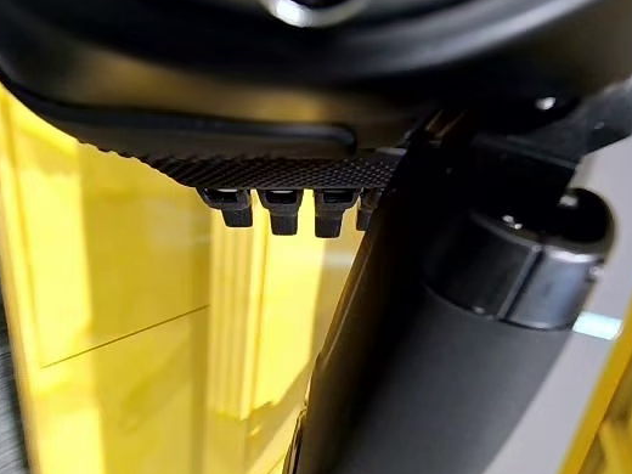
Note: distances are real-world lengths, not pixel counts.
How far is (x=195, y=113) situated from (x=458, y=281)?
53 mm

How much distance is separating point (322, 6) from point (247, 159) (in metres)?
0.037

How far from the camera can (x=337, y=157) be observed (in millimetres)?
78

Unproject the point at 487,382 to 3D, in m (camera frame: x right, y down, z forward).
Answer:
(0.034, 0.029, 0.072)

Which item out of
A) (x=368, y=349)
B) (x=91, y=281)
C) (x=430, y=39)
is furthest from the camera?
(x=91, y=281)

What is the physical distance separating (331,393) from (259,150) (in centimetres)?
5.9

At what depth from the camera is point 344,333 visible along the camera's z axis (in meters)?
0.086

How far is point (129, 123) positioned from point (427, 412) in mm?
79

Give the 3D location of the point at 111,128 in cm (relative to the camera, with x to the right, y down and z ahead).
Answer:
(-3.5, -1.9, 6.5)

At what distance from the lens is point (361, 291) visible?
3.16 inches

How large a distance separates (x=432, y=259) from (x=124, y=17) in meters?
0.059

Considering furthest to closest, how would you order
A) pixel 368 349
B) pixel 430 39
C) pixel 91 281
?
pixel 91 281, pixel 368 349, pixel 430 39

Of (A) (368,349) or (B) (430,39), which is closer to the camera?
(B) (430,39)

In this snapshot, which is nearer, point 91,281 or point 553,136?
point 553,136

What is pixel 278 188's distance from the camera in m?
0.103

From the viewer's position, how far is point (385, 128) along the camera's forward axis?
6.8 centimetres

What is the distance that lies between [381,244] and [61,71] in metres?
0.061

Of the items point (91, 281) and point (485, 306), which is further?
point (91, 281)

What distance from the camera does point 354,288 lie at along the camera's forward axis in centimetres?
8.4

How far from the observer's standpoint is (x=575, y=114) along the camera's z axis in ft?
0.191

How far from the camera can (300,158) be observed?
8.2 cm

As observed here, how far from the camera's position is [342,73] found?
2.21 inches

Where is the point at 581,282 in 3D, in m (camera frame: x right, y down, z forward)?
(0.045, 0.008, 0.063)
